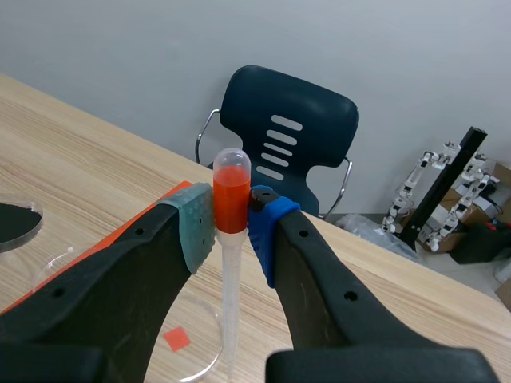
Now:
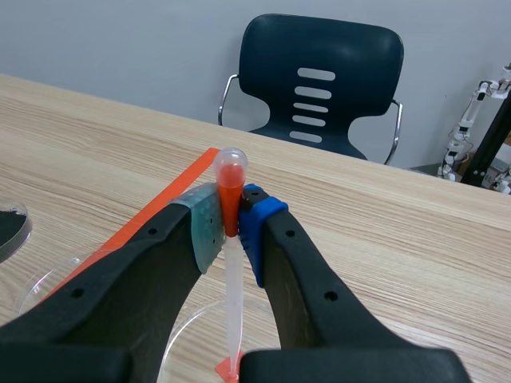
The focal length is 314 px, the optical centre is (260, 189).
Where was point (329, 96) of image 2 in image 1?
[295, 143]
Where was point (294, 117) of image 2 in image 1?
[262, 154]
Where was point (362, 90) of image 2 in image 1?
[321, 144]
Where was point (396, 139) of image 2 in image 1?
[342, 190]
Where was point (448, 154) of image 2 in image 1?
[392, 207]
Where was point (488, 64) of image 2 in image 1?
[432, 138]
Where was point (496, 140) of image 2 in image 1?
[432, 202]
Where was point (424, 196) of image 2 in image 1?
[335, 244]
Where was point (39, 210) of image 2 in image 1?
[48, 210]
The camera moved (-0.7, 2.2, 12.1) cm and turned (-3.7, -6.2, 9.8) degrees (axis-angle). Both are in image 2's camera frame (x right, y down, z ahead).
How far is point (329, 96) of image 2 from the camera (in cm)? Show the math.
In image 1: (295, 143)
Lens distortion: small
With the camera's turn undone = (295, 143) rotated by (3.7, 6.2, -9.8) degrees = (320, 113)
Disparity in y = 113 - 96 = 17 px
Pixels from centre = 113 - 189 = -76 px
Depth = (focal length * move down - pixels from centre * move ahead) / disparity = (314 * 2.2 - (-76) * 12.1) / 17 = (690.8 - (-919.6)) / 17 = 1610.4 / 17 = 94.7 cm
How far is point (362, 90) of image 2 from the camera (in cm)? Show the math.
In image 1: (321, 144)
Lens distortion: small
With the camera's turn undone = (321, 144) rotated by (3.7, 6.2, -9.8) degrees = (347, 109)
Disparity in y = 109 - 90 = 19 px
Pixels from centre = 109 - 189 = -80 px
Depth = (focal length * move down - pixels from centre * move ahead) / disparity = (314 * 2.2 - (-80) * 12.1) / 19 = (690.8 - (-968)) / 19 = 1658.8 / 19 = 87.3 cm
